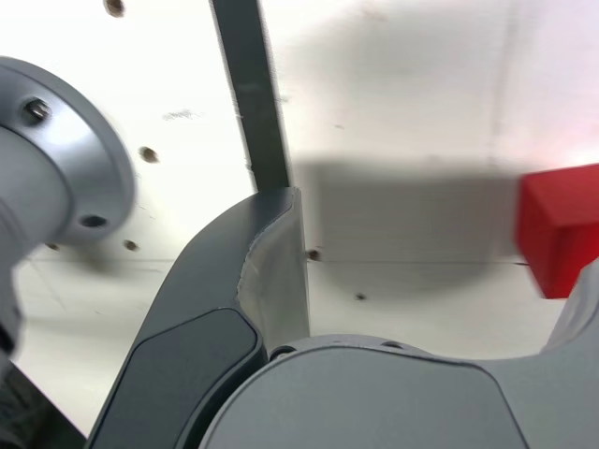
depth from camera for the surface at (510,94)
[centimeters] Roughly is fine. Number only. 15
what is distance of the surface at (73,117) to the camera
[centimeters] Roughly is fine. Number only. 17
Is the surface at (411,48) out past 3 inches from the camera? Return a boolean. True
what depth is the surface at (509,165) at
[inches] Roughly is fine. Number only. 6
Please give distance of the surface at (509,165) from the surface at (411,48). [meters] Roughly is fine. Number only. 0.07
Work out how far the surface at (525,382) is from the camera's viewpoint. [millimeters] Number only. 53
